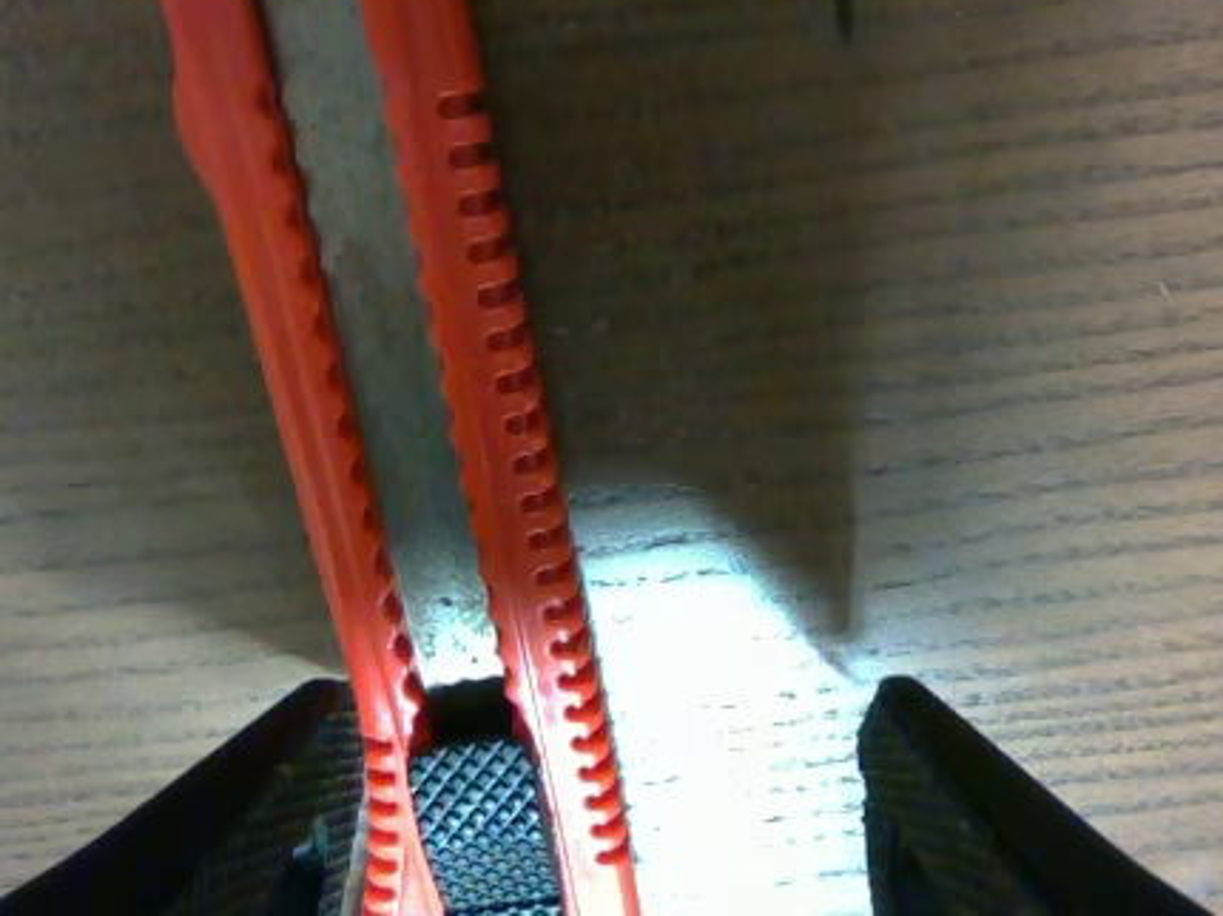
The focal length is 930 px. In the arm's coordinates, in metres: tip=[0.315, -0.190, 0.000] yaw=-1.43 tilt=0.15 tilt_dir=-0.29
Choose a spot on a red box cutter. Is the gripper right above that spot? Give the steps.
Red box cutter: at (467, 294)
Where the gripper would land: (587, 715)
Gap right in the image ≈ -0.011 m
Gap up in the image ≈ 0.045 m
Image right, in the arm's axes = (cos(yaw), sin(yaw)) = (cos(-1.43), sin(-1.43)) = (0.140, -0.990)
Image up, in the arm's axes = (-sin(yaw), cos(yaw)) = (0.990, 0.140)
Move = gap right · image right + gap up · image up = -0.011 · (0.140, -0.990) + 0.045 · (0.990, 0.140) = (0.043, 0.017) m
Goal = tip + move = (0.315, -0.190) + (0.043, 0.017) = (0.358, -0.173) m
Distance to move = √(0.043² + 0.017²) = 0.046 m
Lined up (within 0.02 m)? 0.046 ≥ 0.02, so no
